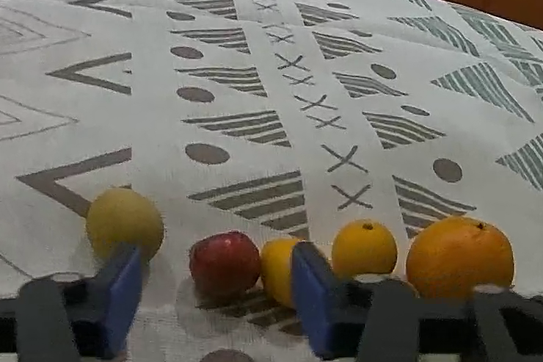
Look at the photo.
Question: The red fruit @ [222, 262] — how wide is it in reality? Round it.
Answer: The width of the red fruit @ [222, 262] is 1 in.

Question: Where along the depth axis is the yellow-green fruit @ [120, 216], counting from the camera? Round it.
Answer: From where the picture was taken, the yellow-green fruit @ [120, 216] is about 7 in away.

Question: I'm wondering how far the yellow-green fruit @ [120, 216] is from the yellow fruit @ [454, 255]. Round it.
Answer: The real-world distance between the yellow fruit @ [454, 255] and the yellow-green fruit @ [120, 216] is approximately 5 in.

